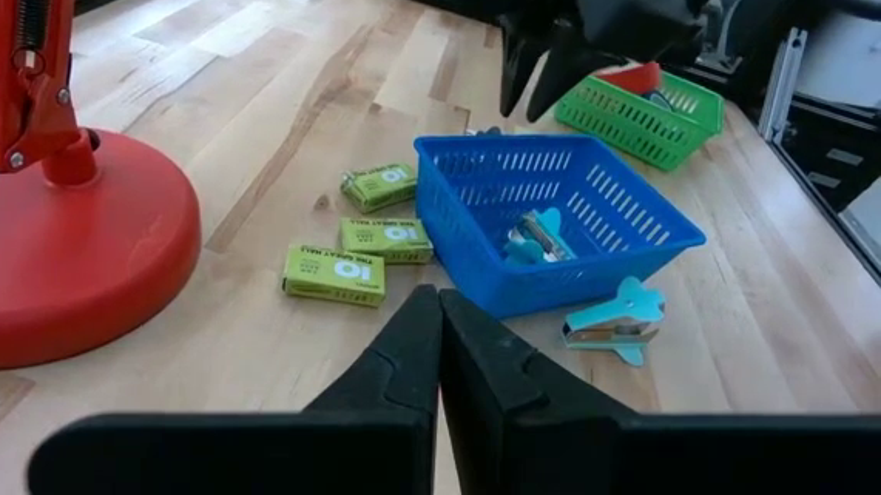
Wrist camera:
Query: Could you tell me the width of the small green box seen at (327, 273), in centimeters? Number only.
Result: 3.0
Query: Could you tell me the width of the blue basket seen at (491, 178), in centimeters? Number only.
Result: 17.1
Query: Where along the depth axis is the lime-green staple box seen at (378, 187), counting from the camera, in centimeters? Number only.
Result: 36.5
